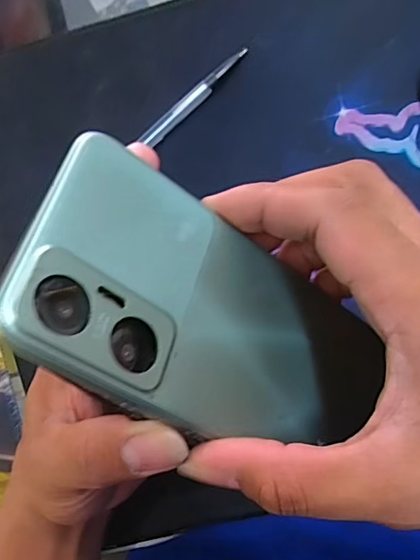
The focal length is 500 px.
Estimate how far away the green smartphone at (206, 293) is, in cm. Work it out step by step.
Opposite edges: (28, 227), (374, 410)
Real size parallel to the image plane: about 13.3 cm
Size in the image = sqrt((374 - 28)^2 + (410 - 227)^2) = 391 px
Depth = focal length * real size / size in the image = 500 * 13.3 / 391 = 17.0 cm
